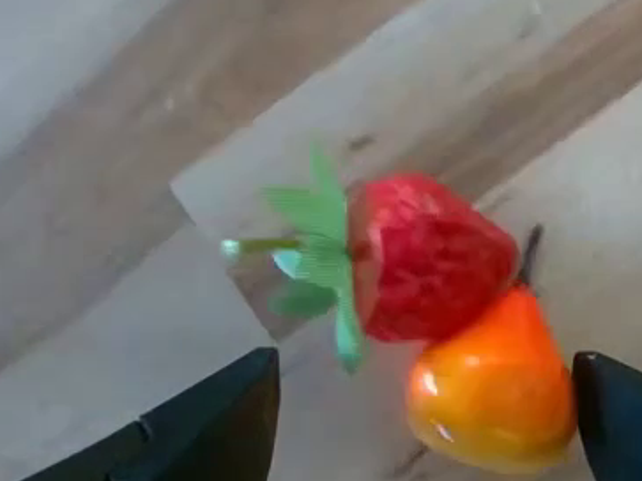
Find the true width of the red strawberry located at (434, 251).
3.0 cm
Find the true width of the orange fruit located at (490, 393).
2.6 cm
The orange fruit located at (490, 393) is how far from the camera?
9.3 cm
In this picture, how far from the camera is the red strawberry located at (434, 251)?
9.6 cm
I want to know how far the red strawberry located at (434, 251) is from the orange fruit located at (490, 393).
2.5 cm
